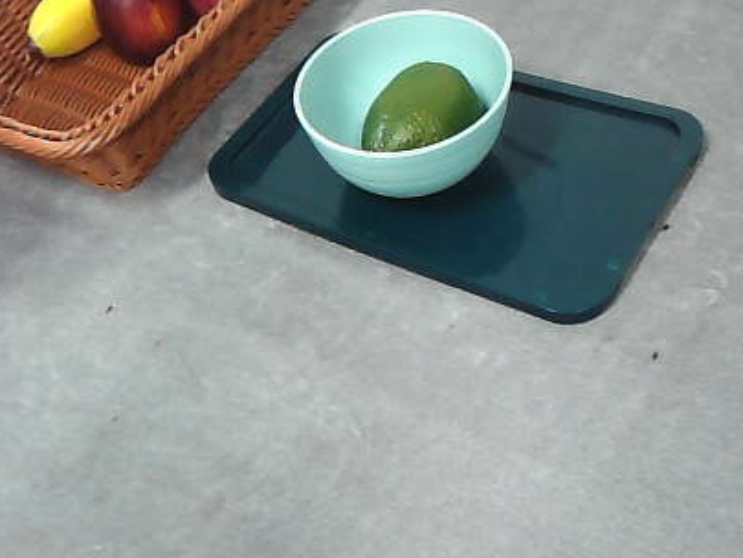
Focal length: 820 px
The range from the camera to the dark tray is 455mm.
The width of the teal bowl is 116mm.
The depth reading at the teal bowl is 486mm.
